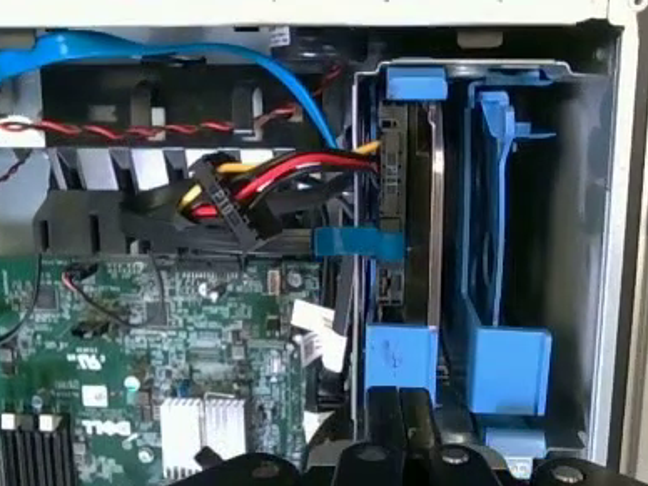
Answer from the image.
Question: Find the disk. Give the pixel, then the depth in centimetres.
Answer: [410, 219], 19.2 cm

